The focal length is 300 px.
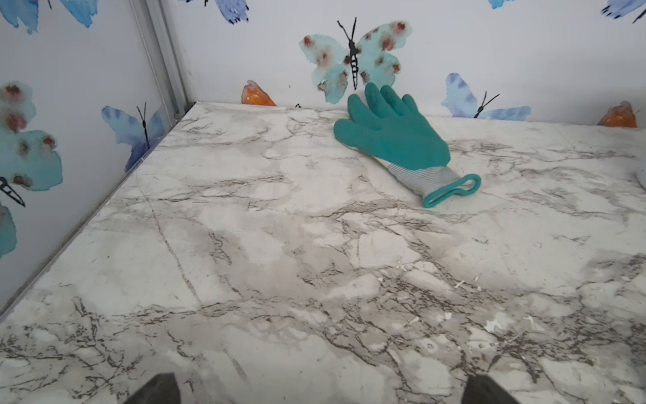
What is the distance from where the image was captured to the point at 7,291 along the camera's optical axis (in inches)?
10.37

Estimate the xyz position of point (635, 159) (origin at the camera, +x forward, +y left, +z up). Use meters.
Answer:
(0.358, -0.366, 0.046)

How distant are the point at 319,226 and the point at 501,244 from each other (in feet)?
0.515

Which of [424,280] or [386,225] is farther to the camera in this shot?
[386,225]

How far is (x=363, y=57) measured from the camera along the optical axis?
44.0cm

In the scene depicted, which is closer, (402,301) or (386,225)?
(402,301)

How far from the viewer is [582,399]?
17.1 centimetres

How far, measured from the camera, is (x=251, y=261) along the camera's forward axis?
9.47 inches

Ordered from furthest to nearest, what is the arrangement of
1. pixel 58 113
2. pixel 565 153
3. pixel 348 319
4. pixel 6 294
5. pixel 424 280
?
pixel 565 153 > pixel 58 113 > pixel 6 294 > pixel 424 280 > pixel 348 319

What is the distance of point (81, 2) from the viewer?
34.7 cm

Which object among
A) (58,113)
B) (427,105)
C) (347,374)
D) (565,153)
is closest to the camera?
(347,374)

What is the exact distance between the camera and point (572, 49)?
0.411 meters

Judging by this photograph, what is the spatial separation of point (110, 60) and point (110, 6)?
61mm

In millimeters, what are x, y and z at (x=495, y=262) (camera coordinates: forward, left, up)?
(243, -140, -47)

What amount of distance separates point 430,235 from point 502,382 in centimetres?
11.4

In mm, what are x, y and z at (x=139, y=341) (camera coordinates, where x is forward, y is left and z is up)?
(191, 121, -87)

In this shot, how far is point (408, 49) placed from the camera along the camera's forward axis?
1.405 feet

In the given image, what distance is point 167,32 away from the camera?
1.442 feet

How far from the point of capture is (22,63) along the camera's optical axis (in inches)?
11.39

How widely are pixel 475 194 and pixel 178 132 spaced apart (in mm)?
362

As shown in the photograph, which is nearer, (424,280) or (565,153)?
(424,280)

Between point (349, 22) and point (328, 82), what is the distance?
0.258 ft

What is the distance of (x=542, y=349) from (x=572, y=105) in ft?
1.331
